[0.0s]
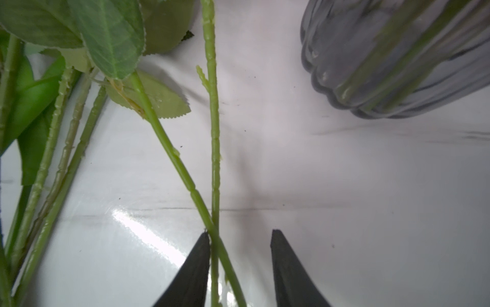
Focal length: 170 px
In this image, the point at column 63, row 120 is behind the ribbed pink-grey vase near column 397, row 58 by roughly 63mm.
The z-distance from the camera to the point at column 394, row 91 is 80mm.
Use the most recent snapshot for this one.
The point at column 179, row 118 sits 130mm from the camera.
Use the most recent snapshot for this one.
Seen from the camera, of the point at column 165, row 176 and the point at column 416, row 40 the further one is the point at column 165, row 176.
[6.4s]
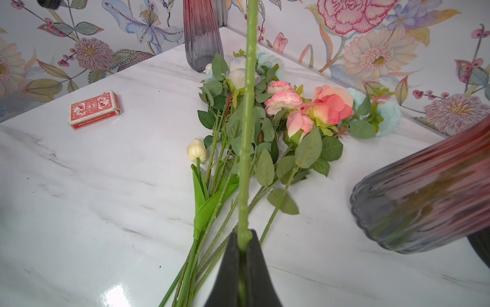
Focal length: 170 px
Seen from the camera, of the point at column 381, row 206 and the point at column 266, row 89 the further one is the point at column 266, row 89.
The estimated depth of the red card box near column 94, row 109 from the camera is 374mm.
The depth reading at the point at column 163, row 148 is 340mm.
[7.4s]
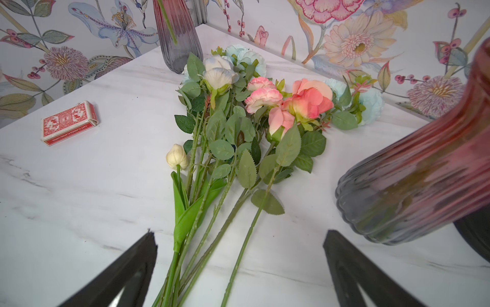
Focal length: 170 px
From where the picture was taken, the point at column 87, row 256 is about 242mm away.
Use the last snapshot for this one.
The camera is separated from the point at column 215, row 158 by 297mm.
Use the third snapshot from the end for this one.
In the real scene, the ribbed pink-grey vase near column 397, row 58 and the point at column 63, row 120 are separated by 209mm, point to point.
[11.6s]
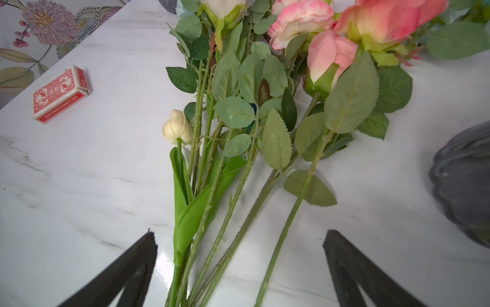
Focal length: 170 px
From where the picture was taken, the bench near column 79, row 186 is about 241mm away.
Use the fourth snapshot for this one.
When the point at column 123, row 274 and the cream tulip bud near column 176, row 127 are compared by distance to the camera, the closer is the point at column 123, row 274.
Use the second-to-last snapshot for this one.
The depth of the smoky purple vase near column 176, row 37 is 395mm.
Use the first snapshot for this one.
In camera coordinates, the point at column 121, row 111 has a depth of 133mm.
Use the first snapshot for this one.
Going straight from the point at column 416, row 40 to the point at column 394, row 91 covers 23mm.
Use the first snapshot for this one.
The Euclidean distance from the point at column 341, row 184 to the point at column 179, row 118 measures 125mm.
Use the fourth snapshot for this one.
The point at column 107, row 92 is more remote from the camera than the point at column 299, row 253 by 139mm.
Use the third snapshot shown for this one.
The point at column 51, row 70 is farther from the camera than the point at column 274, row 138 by 152mm.
